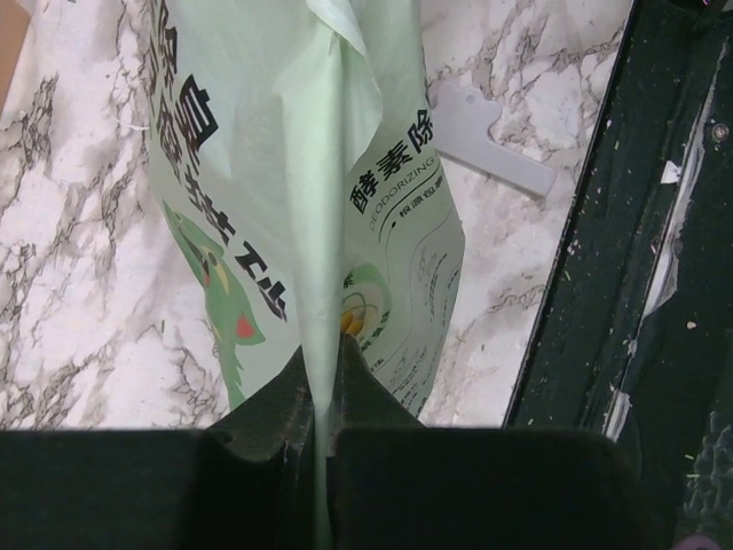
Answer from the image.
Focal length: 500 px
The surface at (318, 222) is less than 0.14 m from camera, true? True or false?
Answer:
true
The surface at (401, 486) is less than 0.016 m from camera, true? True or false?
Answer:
false
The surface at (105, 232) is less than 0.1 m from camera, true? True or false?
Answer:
false
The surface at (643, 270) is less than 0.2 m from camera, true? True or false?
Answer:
false
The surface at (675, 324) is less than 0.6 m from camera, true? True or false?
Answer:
true
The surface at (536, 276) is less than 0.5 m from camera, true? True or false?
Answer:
true
